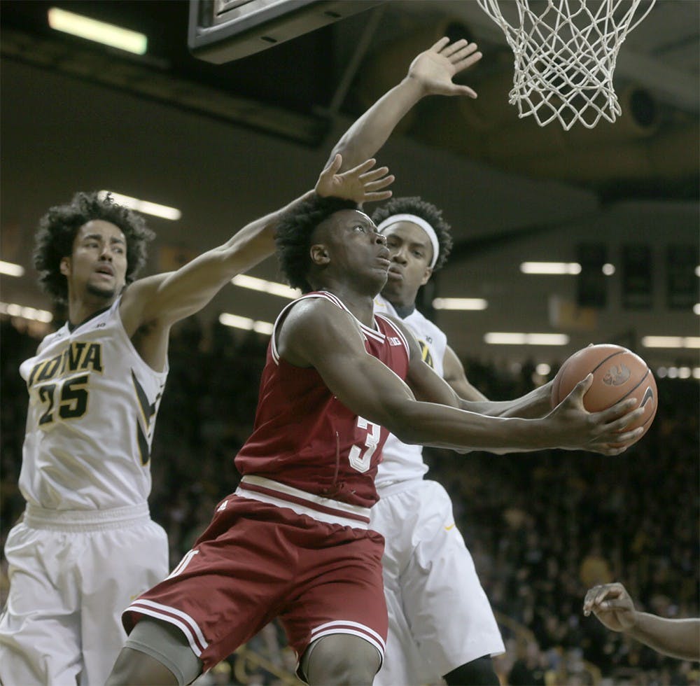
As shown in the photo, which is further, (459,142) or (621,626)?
(459,142)

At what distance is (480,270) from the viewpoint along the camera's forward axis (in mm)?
15055

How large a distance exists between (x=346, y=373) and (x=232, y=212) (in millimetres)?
10309

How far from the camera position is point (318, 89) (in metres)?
10.3

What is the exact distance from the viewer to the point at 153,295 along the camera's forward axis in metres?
4.20

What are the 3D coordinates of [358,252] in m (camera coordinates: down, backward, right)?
(-0.30, -3.40, 0.03)

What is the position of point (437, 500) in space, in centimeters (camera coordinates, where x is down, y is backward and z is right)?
(67, -438, 38)

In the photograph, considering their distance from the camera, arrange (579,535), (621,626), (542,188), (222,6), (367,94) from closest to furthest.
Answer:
(621,626) → (222,6) → (367,94) → (542,188) → (579,535)

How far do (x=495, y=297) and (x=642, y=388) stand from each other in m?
13.5

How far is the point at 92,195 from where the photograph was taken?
4.75 metres

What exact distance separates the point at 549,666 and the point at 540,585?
7.41ft

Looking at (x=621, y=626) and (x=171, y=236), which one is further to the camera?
(x=171, y=236)

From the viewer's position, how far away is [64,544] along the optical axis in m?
3.97

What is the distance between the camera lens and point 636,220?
1370 cm

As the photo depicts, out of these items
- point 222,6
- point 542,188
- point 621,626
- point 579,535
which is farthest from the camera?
point 579,535

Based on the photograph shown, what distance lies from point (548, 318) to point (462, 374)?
490 inches

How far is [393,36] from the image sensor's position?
9688 millimetres

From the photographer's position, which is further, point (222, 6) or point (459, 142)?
point (459, 142)

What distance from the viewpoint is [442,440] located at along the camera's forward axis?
2.80 metres

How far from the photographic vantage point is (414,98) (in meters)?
4.04

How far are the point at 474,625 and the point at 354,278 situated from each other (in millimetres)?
1565

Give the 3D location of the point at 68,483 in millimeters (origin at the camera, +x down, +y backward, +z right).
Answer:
(554, -4051, -1109)

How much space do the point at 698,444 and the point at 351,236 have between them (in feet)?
48.2
